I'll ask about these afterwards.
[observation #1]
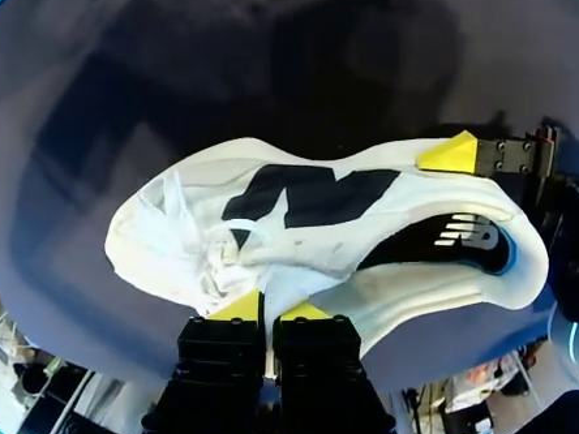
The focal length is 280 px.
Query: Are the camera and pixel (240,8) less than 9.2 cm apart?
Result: No
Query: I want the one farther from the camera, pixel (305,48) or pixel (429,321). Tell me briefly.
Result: Probably pixel (429,321).
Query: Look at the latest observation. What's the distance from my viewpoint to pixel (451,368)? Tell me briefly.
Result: Depth: 31.9 cm.
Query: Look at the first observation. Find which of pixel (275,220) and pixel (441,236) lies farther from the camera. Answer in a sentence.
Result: My answer is pixel (441,236).
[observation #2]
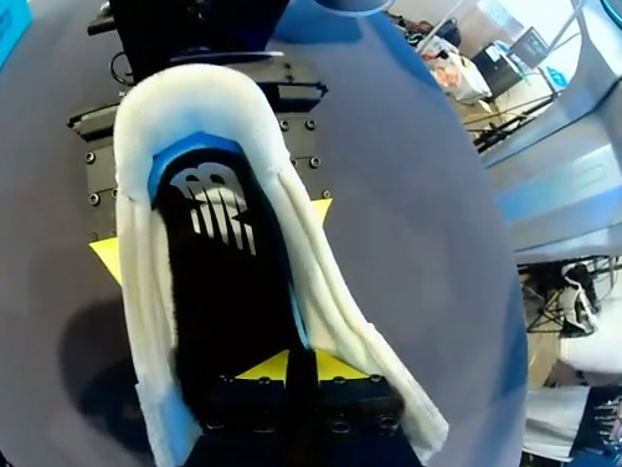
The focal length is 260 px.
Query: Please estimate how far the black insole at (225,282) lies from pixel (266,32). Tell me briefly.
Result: Looks like 12.0 cm.
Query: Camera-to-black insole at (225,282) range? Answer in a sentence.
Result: It's roughly 11.9 cm from the lens.
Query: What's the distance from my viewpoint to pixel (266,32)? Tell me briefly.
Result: Somewhere near 9.3 cm.
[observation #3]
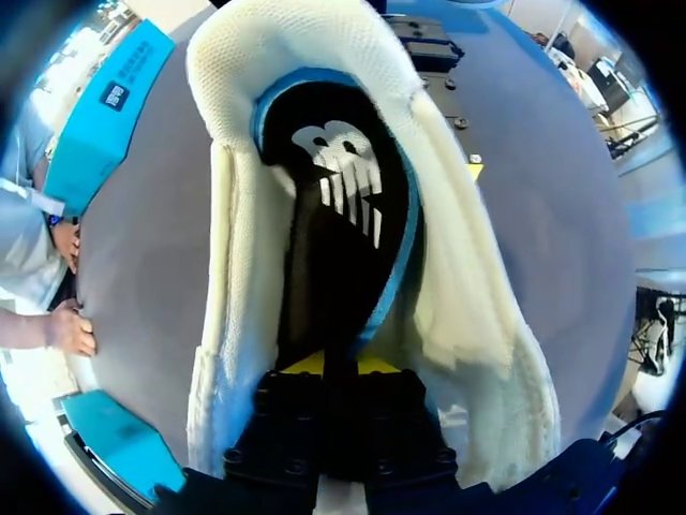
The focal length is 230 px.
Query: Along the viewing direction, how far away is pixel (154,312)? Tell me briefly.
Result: Roughly 16.5 cm from the viewpoint.
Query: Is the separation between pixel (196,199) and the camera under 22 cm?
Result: Yes
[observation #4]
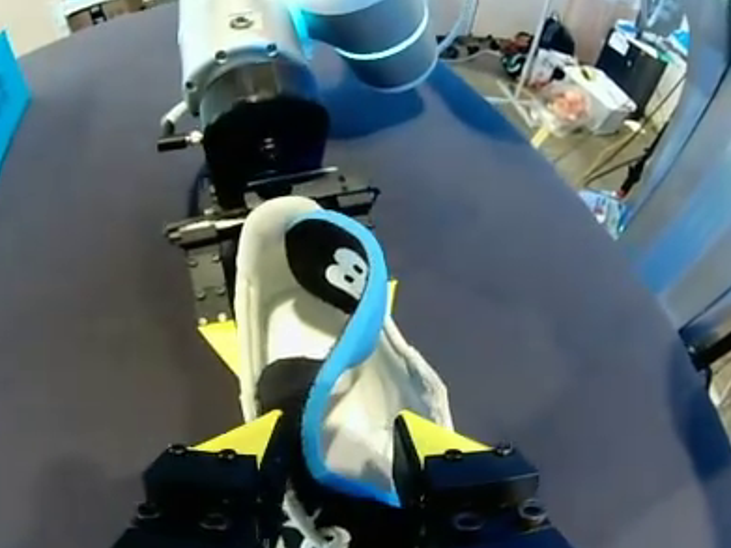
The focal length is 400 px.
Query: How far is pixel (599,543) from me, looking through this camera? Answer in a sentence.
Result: I'd say 19.3 cm.
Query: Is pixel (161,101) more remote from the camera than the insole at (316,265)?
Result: Yes
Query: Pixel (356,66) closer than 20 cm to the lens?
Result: No
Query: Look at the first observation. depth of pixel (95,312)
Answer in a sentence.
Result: Pixel (95,312) sits about 29.2 cm away.
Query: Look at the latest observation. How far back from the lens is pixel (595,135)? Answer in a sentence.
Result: I'd say 189.6 cm.
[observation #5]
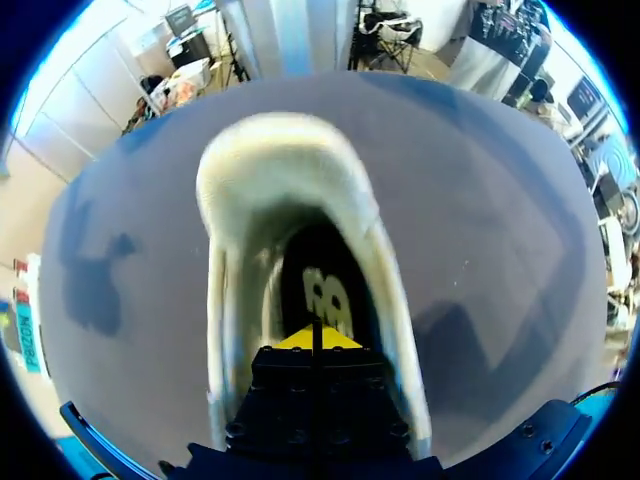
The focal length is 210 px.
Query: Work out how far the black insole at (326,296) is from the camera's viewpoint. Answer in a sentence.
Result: The depth is 11.2 cm.
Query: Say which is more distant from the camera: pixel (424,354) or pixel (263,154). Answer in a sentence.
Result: Pixel (424,354) is further.
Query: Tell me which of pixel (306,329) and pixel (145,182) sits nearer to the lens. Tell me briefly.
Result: Pixel (306,329), it seems.
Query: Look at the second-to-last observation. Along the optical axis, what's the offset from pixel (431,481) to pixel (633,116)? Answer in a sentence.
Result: That's about 197.3 cm.
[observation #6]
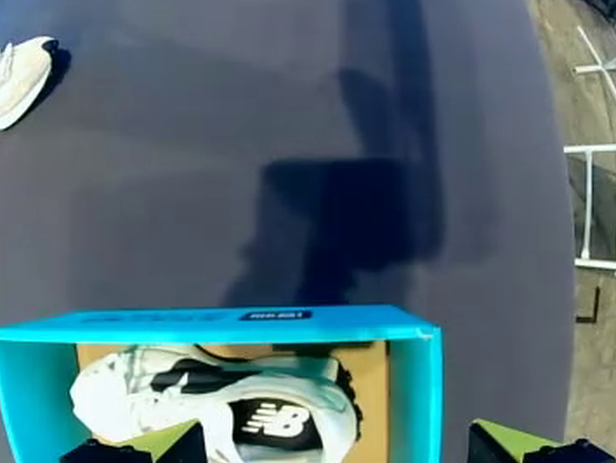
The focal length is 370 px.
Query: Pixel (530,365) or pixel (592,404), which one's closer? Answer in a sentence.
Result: Pixel (530,365) is nearer.
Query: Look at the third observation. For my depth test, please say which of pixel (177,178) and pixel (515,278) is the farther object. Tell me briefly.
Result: Pixel (177,178).
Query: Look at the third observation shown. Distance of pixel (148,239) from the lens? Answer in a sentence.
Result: Its depth is about 17.0 cm.
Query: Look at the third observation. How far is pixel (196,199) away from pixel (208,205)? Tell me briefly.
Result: Somewhere around 1.8 cm.
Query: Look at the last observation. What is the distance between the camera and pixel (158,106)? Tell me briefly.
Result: Around 38.6 cm.
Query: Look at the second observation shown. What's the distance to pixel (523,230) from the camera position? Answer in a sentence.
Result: I'd say 47.3 cm.
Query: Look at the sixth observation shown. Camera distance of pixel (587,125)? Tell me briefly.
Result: 118.0 cm.
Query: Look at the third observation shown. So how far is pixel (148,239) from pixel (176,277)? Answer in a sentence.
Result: I get 6.7 cm.
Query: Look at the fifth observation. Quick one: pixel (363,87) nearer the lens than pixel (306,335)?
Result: No
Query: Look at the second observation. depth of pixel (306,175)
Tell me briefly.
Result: 12.2 cm or so.
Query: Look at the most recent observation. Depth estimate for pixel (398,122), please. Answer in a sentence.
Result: I'd estimate 37.7 cm.
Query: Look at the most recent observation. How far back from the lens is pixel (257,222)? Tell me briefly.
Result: Estimated at 36.7 cm.
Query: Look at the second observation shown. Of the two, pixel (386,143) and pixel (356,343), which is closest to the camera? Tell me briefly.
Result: Pixel (356,343), it seems.
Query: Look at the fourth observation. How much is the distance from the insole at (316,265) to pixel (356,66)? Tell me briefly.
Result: Roughly 25.5 cm in a straight line.
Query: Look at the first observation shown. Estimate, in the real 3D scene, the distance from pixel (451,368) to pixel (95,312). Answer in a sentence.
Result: That's roughly 51.4 cm.
